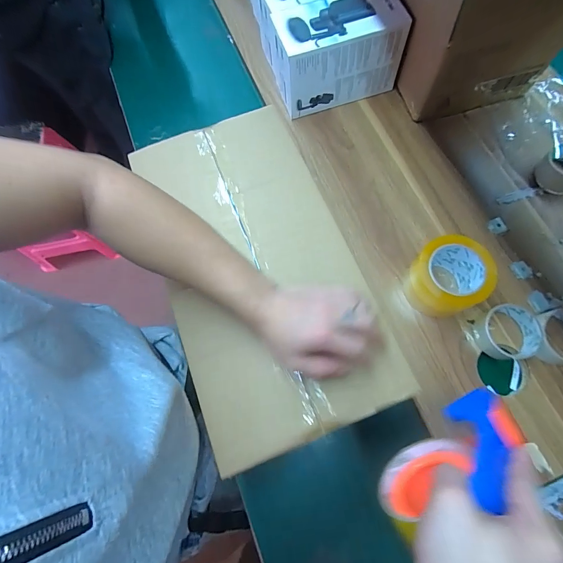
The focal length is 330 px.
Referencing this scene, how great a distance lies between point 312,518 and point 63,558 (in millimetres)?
409

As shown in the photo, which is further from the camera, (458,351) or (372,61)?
(372,61)

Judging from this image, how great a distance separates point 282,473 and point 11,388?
1.501 ft

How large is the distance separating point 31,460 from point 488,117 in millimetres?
819

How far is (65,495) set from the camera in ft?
0.62

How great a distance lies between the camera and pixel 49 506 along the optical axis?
180 millimetres

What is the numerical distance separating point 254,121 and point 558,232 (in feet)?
1.87

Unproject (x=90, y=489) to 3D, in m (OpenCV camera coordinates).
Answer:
(-0.110, 0.120, 0.201)

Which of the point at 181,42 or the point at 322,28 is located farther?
the point at 181,42

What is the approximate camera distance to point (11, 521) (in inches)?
6.40

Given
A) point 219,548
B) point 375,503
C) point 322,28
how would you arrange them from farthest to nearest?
point 219,548
point 322,28
point 375,503

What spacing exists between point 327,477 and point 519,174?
63.4cm

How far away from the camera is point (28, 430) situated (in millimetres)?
180

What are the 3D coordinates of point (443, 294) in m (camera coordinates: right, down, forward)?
(0.249, 0.019, 0.507)

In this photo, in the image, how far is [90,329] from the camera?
37.0 centimetres

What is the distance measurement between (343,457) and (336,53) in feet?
2.25

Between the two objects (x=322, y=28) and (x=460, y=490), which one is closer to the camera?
(x=460, y=490)

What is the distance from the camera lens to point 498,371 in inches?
22.22

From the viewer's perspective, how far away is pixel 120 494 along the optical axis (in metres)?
0.21

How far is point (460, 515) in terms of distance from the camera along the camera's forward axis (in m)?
0.21

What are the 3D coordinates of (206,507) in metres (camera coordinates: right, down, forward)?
(-0.100, 0.299, 0.459)

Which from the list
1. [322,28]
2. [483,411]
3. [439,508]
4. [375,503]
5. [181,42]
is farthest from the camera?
[181,42]

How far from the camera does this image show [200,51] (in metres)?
1.13
